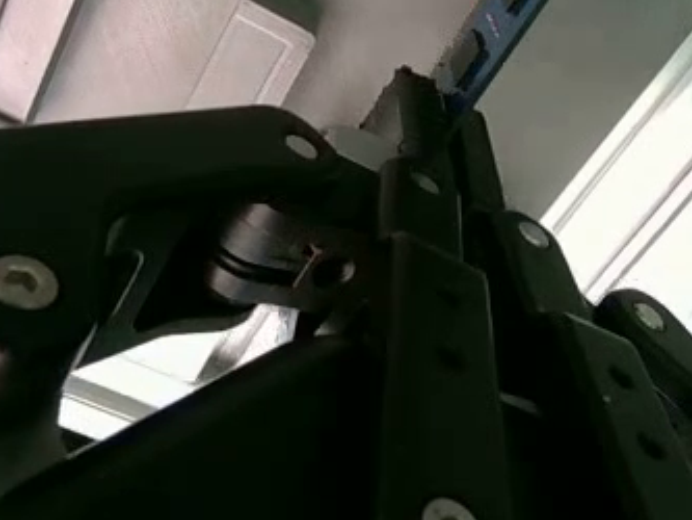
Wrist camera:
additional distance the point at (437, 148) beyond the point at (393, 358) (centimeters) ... 5.3
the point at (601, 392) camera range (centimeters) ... 9.2
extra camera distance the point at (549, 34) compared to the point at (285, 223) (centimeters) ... 6.6
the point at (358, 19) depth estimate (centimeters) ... 17.6
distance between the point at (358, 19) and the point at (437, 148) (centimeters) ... 5.3
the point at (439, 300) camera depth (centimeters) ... 9.5
